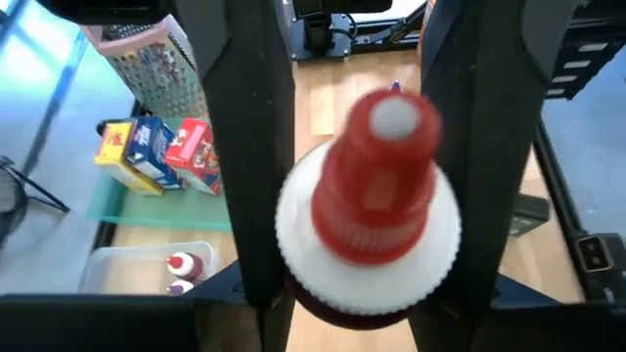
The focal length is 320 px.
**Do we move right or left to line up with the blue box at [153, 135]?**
Should be left.

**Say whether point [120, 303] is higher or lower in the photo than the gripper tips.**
In the photo, point [120, 303] appears lower than the gripper tips.

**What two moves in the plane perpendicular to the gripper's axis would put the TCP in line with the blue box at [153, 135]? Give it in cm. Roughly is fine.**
It's 25 cm left and 4 cm down in the gripper's frame.

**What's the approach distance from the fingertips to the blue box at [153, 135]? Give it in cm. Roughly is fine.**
36 cm.

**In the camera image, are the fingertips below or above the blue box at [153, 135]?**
In the camera image, the fingertips are below the blue box at [153, 135].

